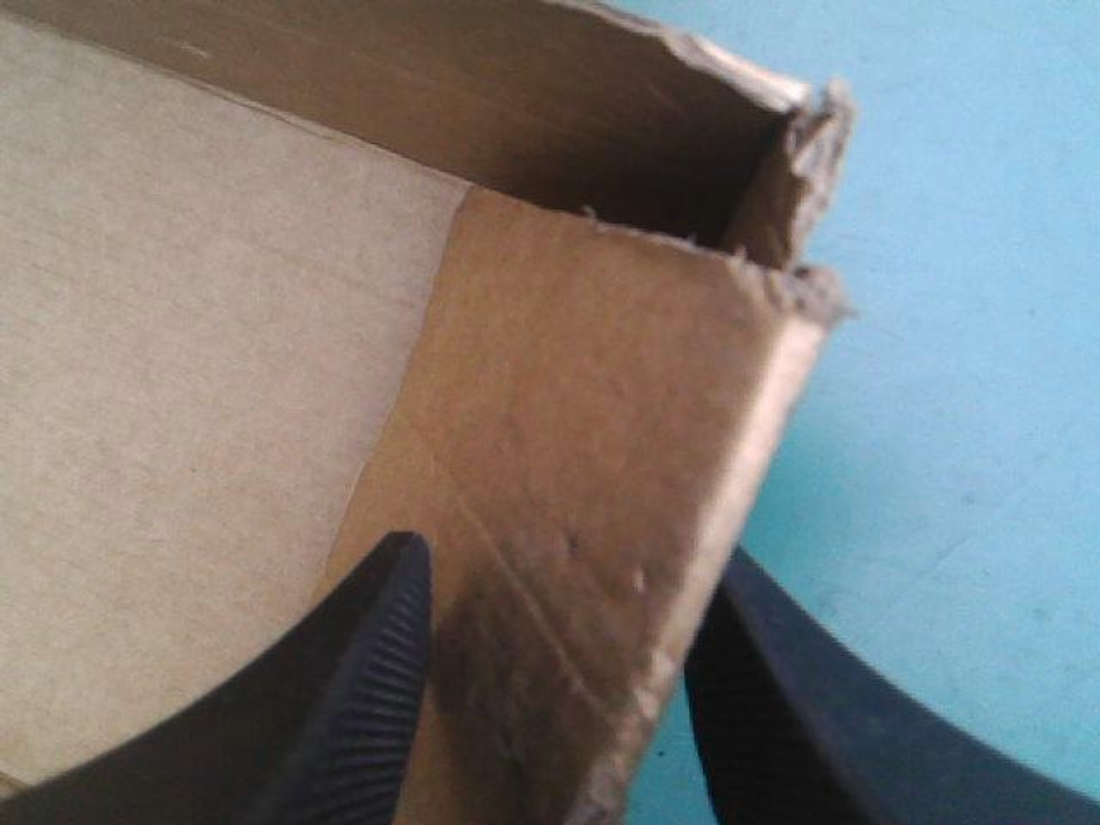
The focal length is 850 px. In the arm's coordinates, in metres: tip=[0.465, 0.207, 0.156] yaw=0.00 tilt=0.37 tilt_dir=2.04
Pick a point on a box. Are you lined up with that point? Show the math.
Box: pixel (361, 270)
Going straight down, the gripper lands at: (557, 595)
Gap right in the image ~ -0.054 m
Gap up in the image ~ 0.052 m
Image right, in the arm's axes = (cos(yaw), sin(yaw)) = (cos(0.00), sin(0.00)) = (1.000, 0.000)
Image up, in the arm's axes = (-sin(yaw), cos(yaw)) = (0.000, 1.000)
Move = gap right * image right + gap up * image up = -0.054 * (1.000, 0.000) + 0.052 * (0.000, 1.000) = (-0.054, 0.052) m
Target = tip + move = (0.465, 0.207) + (-0.054, 0.052) = (0.411, 0.259) m
Length of the move = sqrt((-0.054)**2 + 0.052**2) = 0.075 m
Lined up (within 0.02 m)? 0.075 >= 0.02, so no
